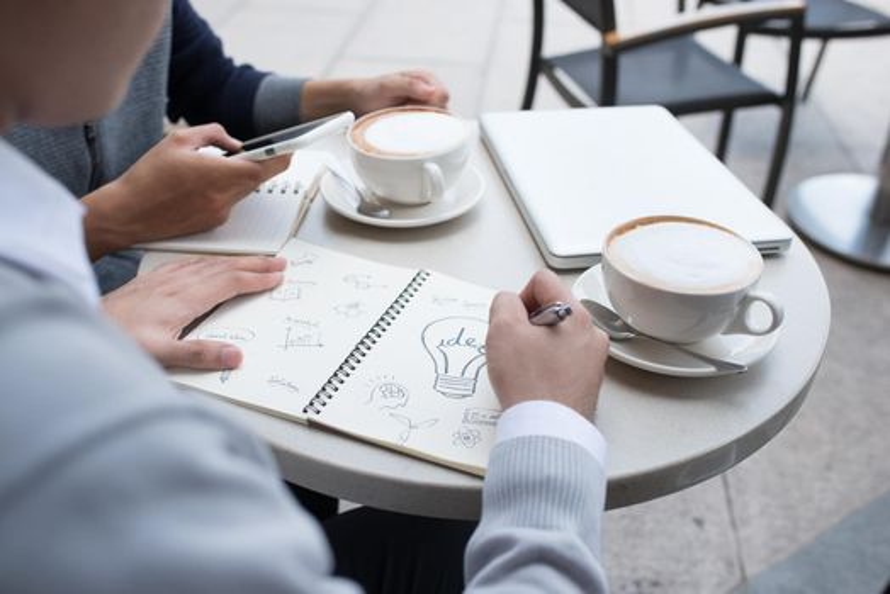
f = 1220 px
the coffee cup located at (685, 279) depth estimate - 91.5 centimeters
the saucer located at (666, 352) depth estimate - 93.9 centimeters
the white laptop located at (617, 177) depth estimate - 114.6 centimeters
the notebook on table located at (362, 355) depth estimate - 92.9 centimeters
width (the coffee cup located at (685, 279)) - 9.5 centimeters
